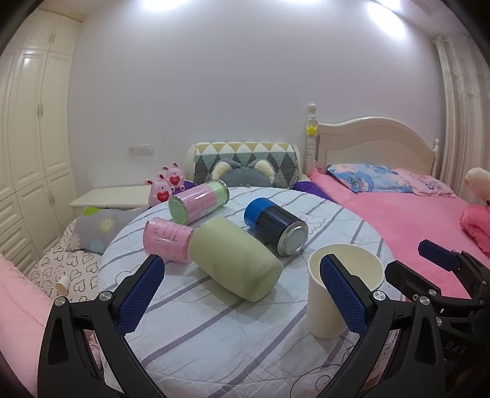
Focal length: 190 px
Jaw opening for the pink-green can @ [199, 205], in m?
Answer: Around 0.064 m across.
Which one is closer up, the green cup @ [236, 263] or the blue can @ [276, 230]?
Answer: The nearer one is the green cup.
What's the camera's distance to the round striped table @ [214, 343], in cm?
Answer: I'd say 14.8 cm.
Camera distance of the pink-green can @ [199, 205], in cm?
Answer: Roughly 37.3 cm from the viewpoint.
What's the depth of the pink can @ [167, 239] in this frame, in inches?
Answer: Roughly 9.6 in.
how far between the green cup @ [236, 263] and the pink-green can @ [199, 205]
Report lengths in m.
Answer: ~0.203 m
